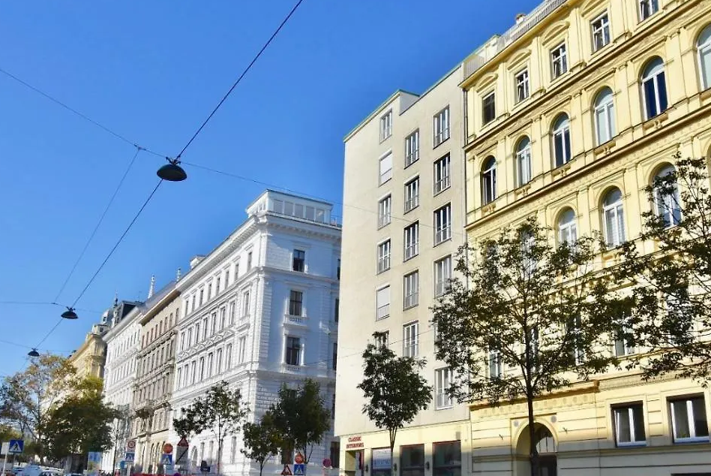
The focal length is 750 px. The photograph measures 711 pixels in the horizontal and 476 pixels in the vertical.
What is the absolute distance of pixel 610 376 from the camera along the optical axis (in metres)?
25.5

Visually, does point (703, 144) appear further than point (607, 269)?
Yes

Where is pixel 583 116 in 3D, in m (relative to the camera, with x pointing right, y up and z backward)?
(8.63, 4.57, -28.84)

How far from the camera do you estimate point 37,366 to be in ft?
236

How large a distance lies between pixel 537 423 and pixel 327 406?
26500 millimetres

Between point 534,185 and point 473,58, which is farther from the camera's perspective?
point 473,58

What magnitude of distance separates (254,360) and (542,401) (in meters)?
27.3

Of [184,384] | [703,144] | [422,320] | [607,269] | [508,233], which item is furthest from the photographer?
[184,384]

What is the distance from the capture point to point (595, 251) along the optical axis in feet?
86.8

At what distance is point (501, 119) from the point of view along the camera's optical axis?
3367 centimetres

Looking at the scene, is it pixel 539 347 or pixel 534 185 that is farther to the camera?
pixel 534 185

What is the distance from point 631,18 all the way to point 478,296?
44.6 ft

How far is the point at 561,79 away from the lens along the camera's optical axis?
3026 centimetres

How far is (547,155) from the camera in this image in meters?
30.5

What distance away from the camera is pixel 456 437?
32.6 m

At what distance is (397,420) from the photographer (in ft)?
92.8

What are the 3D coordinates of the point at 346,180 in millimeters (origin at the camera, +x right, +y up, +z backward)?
(-554, 3610, -47644)

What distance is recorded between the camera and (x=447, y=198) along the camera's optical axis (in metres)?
36.6

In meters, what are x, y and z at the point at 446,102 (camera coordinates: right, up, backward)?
(4.62, 6.87, -38.62)

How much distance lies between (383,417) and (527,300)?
10.2 meters

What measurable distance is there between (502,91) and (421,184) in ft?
22.8

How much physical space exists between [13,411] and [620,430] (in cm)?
6435

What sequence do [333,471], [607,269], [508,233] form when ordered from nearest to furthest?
[607,269] < [508,233] < [333,471]
